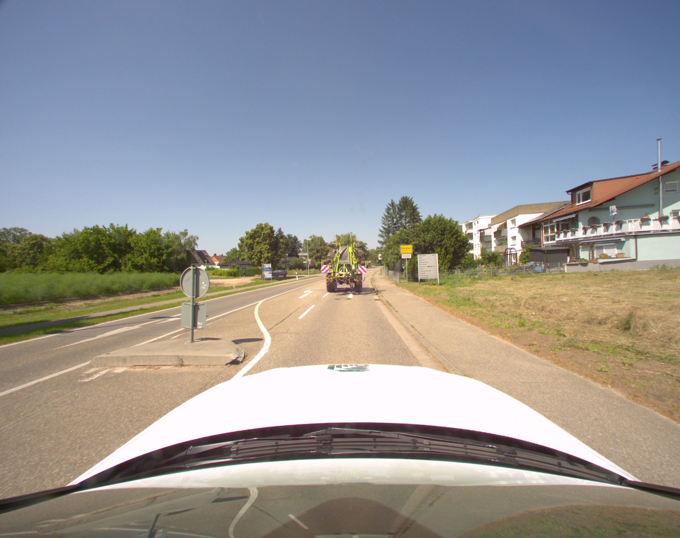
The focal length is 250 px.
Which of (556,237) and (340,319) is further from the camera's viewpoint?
(556,237)

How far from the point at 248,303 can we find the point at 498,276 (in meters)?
18.1

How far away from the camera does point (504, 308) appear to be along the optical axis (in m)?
7.73

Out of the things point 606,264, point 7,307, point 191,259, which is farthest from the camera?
point 191,259

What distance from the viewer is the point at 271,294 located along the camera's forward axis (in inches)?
632

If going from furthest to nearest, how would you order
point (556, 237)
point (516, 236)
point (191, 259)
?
point (191, 259)
point (516, 236)
point (556, 237)

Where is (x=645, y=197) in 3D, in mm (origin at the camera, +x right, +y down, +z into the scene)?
(27660, -6336, 23418)

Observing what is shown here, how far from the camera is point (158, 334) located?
20.7 feet

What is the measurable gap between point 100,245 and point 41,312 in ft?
187

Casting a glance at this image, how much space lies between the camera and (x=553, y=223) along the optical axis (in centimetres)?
2957

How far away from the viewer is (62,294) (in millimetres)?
16514

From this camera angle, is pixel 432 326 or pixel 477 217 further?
pixel 477 217

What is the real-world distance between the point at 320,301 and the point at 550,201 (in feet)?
135

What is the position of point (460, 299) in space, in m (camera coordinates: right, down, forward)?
(4.74, 1.27, 10.40)

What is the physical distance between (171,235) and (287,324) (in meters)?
71.5

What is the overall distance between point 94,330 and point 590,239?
34.4 metres

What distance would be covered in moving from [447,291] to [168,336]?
1288 cm

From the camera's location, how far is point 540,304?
7694mm

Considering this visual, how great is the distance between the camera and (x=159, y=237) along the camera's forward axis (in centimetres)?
6025

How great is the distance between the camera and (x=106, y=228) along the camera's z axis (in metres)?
55.3

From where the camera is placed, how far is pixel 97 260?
179ft

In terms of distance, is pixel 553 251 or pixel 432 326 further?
pixel 553 251

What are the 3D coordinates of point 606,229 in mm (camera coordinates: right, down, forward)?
(22332, -3148, 21683)
